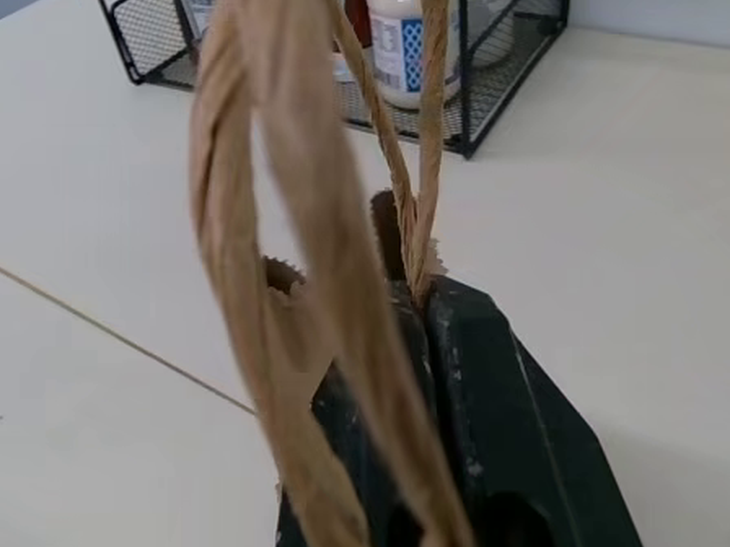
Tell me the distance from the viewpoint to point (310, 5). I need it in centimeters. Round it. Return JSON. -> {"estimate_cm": 8}
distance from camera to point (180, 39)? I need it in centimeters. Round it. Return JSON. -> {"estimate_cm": 54}
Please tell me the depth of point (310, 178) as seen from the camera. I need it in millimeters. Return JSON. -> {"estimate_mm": 76}
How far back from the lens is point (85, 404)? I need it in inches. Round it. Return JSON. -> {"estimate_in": 12}
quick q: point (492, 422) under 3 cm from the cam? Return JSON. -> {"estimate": false}
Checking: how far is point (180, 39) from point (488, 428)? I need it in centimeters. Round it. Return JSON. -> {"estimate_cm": 55}
